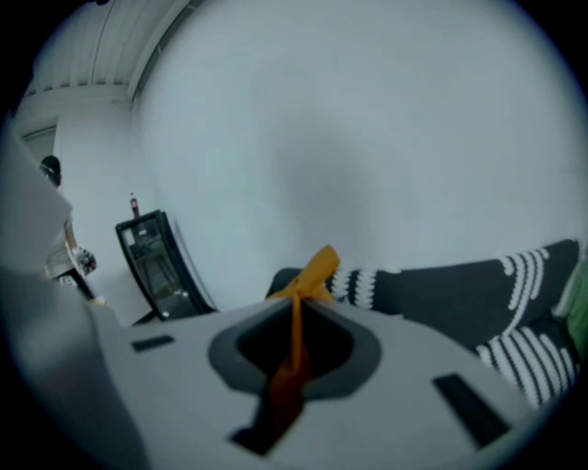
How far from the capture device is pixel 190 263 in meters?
0.90

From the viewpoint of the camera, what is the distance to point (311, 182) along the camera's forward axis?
0.36 metres

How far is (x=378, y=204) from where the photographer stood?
310mm

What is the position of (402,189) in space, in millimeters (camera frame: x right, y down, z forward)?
(251, -99, 273)

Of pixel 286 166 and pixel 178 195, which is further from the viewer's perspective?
pixel 178 195

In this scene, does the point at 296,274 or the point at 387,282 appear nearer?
the point at 387,282

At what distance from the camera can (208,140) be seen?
45.3 centimetres

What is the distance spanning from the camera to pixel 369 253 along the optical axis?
357 millimetres

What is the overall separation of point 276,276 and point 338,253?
23.1 cm

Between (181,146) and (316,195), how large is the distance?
77.2 centimetres

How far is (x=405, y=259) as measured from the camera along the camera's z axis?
0.32 m

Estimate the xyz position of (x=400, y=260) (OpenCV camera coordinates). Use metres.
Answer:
(0.284, 0.080, 0.326)

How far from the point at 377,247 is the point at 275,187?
1.116ft

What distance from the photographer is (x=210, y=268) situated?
76.1 centimetres

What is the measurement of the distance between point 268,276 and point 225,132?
585mm

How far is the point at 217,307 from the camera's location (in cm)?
97.6
